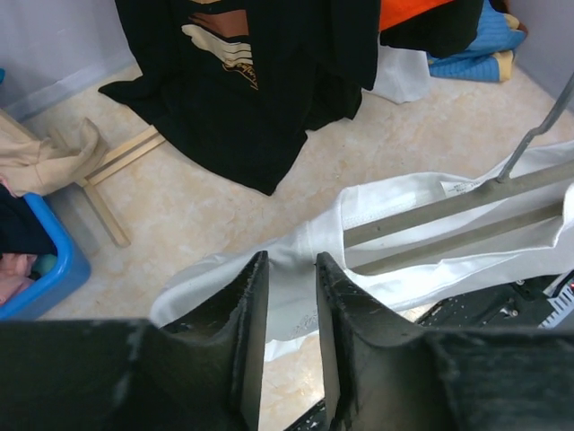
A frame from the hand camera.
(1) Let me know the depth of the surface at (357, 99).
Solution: About 62.8 centimeters.
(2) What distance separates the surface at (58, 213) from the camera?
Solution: Roughly 59.6 centimeters from the viewpoint.
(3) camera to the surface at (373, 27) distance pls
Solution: The camera is 32.4 centimeters from the surface at (373, 27).
